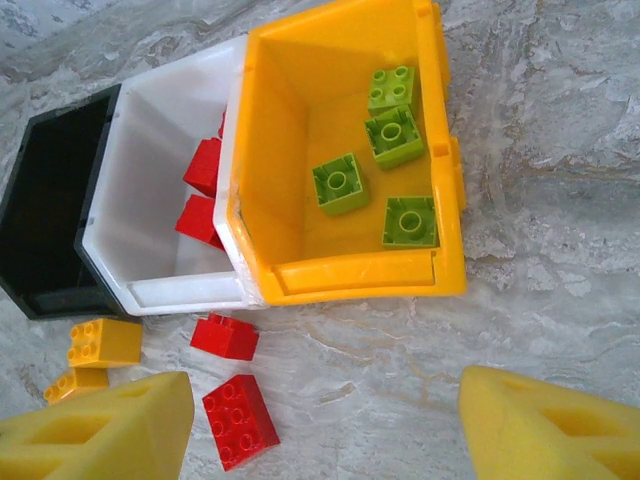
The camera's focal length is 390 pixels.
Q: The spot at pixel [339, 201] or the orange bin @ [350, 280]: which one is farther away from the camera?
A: The spot at pixel [339, 201] is more distant.
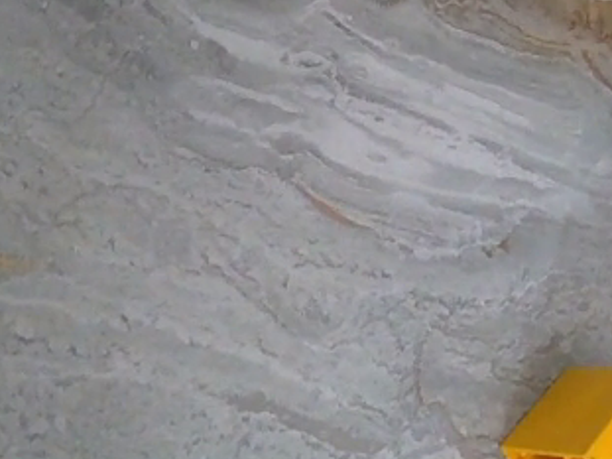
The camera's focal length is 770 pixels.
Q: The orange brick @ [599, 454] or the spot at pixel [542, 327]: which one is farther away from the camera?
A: The spot at pixel [542, 327] is more distant.
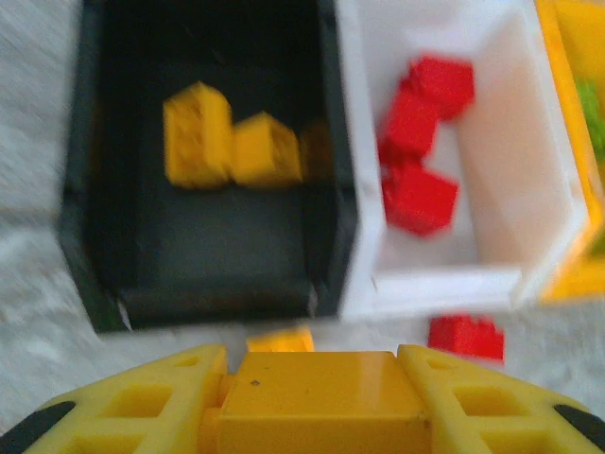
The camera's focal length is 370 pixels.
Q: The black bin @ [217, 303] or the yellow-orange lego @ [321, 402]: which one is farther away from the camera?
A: The black bin is more distant.
